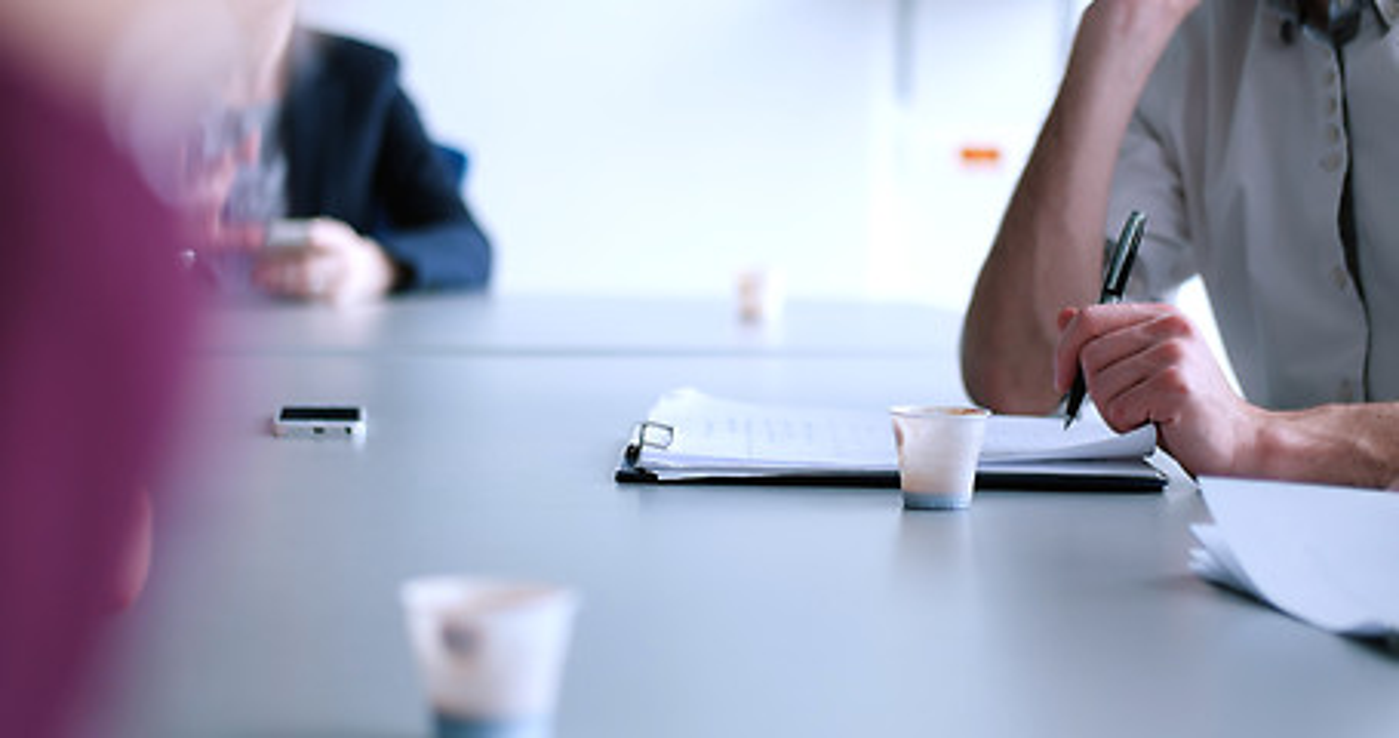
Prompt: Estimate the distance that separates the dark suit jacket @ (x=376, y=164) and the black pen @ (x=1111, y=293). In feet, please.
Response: 6.2

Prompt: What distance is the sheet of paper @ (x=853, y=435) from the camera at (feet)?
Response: 4.5

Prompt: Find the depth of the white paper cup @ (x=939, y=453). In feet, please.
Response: 3.9

